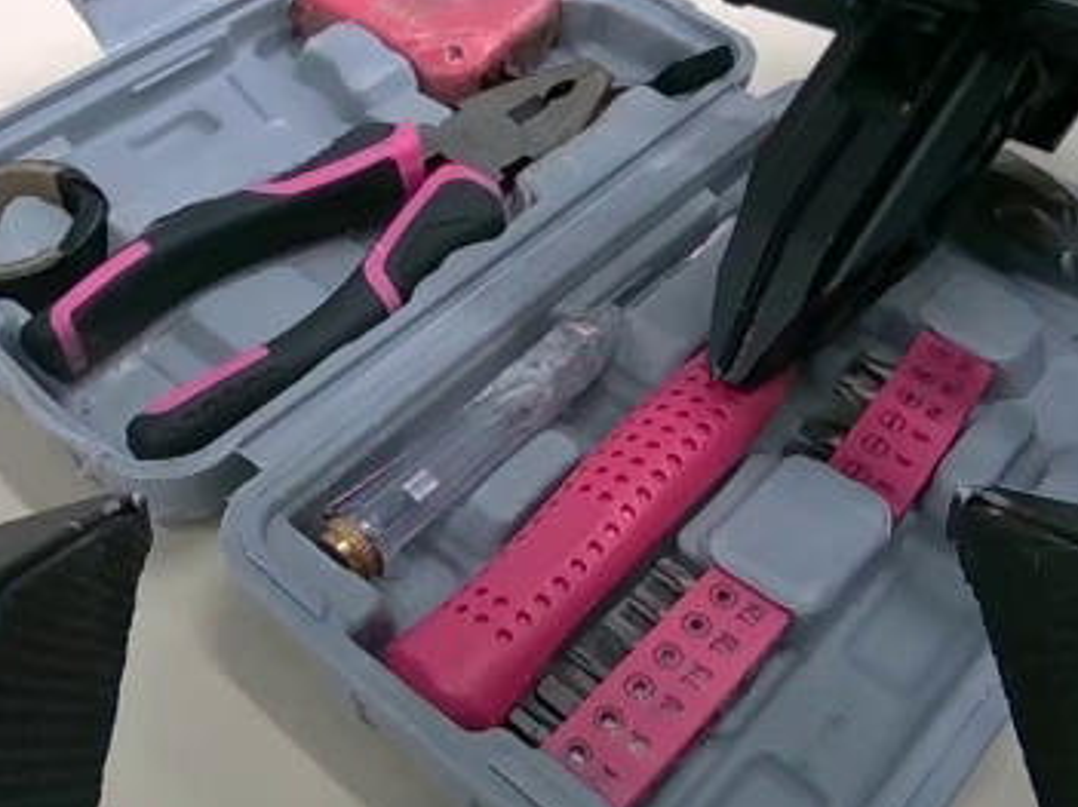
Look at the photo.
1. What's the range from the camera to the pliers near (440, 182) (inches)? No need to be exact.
Around 11 in.
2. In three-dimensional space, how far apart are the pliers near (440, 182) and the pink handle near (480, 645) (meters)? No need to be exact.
Around 0.12 m.
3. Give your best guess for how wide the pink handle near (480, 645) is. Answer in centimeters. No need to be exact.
Around 2 cm.
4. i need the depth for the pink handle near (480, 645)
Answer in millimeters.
Around 190 mm.
